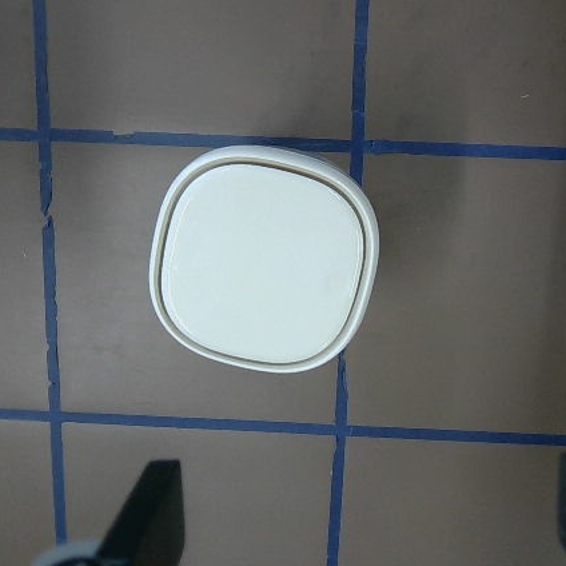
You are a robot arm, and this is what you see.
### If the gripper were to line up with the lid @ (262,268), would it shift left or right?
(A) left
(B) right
(A) left

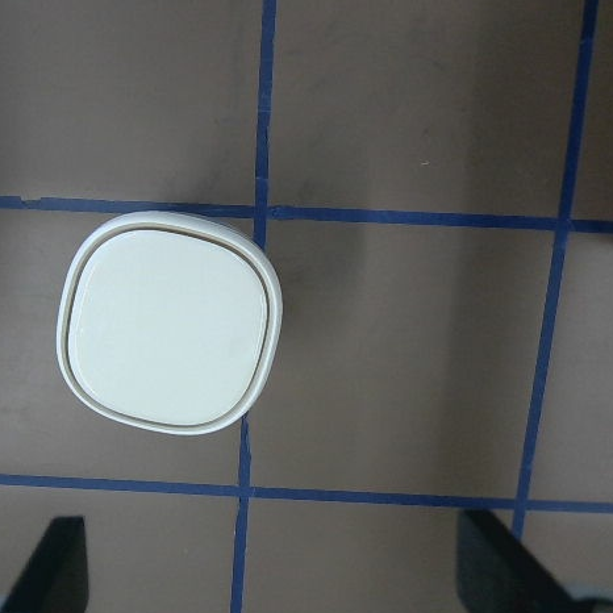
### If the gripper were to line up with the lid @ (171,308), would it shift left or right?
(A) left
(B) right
(A) left

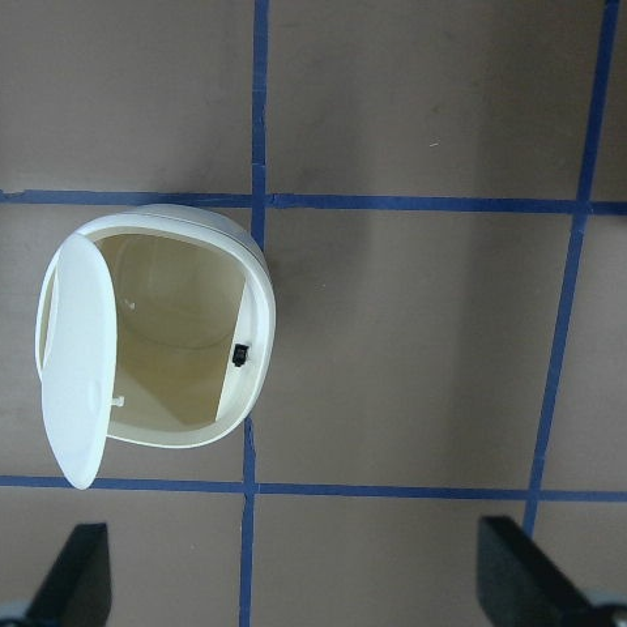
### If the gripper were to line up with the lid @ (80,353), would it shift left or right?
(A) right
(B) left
(B) left

